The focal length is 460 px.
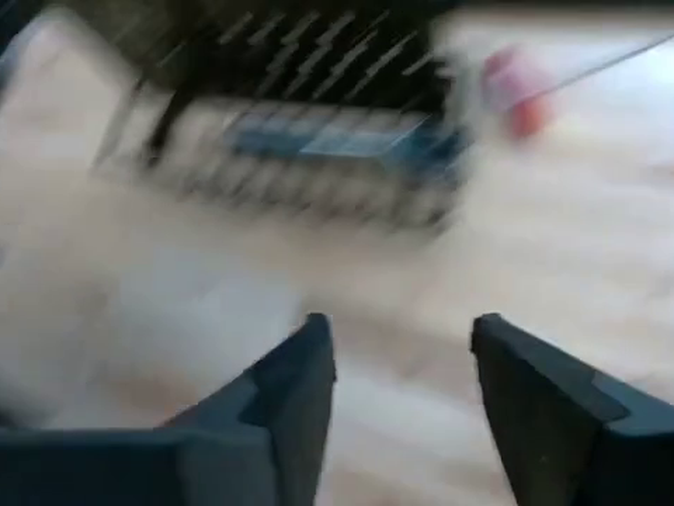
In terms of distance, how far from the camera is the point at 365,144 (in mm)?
345

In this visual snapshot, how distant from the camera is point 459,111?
356 millimetres

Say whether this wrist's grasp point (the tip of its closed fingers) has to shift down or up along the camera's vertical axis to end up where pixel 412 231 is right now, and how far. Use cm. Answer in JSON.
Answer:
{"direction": "up", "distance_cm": 3.5}

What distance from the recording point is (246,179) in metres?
0.40

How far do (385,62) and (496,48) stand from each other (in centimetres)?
11.6

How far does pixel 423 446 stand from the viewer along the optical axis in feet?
0.93

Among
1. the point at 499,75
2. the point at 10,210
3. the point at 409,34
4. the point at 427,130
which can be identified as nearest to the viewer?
the point at 409,34

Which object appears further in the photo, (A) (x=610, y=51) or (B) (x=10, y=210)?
(B) (x=10, y=210)

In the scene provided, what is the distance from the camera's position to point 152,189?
44.3cm

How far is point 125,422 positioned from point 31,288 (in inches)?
7.31

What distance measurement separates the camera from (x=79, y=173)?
48.9 cm

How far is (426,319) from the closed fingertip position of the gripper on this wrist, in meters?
0.21

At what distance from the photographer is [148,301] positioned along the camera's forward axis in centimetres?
39.9

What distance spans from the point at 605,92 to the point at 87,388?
1.544 ft

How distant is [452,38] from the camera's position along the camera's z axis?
38.1 centimetres

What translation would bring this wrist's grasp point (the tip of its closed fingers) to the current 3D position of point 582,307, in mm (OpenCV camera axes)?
(138, 15, 169)

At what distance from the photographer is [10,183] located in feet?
1.72

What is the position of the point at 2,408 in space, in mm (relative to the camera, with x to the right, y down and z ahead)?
(-233, 108, 327)

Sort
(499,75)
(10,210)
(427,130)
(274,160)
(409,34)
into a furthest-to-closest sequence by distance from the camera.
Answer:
(10,210), (274,160), (499,75), (427,130), (409,34)

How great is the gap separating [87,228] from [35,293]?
3.08 inches

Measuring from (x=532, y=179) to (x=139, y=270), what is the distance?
0.34m

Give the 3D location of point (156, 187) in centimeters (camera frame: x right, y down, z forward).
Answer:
(-17.1, -6.2, 44.1)

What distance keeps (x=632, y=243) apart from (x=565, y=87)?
0.427ft

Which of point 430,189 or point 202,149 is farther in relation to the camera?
point 202,149

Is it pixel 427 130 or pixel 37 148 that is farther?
pixel 37 148

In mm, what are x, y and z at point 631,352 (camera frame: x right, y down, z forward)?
(176, 59, 260)

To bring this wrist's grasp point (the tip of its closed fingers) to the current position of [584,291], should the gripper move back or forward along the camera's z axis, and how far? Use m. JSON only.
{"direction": "forward", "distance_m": 0.171}
